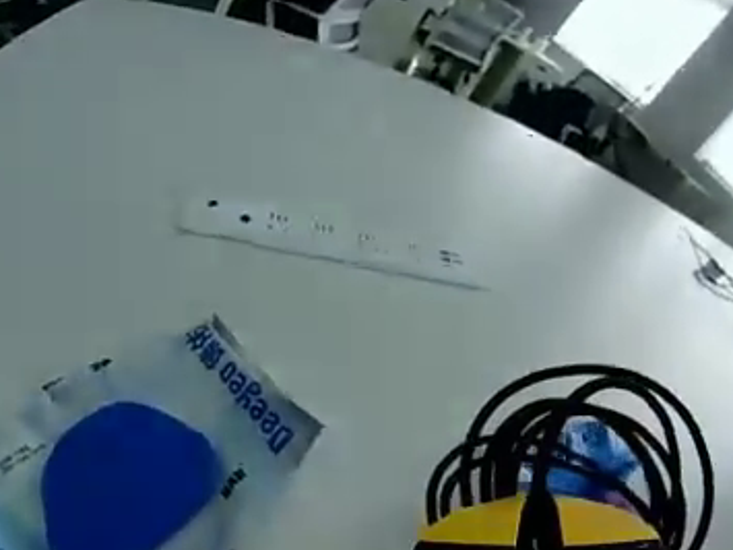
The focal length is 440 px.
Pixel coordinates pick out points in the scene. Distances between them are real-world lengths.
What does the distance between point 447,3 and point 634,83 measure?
152.6 cm

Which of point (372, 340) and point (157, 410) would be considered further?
point (372, 340)

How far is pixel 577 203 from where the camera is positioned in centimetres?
71.5

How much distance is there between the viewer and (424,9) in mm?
2556

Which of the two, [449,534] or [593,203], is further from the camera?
[593,203]

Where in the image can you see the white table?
[91,114]

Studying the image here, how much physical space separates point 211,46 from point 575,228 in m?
0.654

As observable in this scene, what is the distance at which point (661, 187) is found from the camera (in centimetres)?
192.3

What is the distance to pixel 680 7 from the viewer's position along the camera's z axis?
2254 mm

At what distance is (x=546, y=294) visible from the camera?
450 millimetres

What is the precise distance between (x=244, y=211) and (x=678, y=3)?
365.2 cm

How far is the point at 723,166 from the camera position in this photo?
6.042 feet

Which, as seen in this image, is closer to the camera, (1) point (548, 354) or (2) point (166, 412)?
(2) point (166, 412)

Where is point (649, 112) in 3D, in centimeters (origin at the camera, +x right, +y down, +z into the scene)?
(183.1, -118.9, 240.9)

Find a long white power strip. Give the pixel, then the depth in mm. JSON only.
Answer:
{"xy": [329, 242], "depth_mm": 379}

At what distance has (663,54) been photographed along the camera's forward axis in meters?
2.374

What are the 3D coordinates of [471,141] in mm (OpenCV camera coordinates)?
(166, -226, 703)

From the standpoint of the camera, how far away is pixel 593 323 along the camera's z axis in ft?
1.461

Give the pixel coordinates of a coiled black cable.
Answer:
[579,431]

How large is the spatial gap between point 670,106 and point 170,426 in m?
3.132
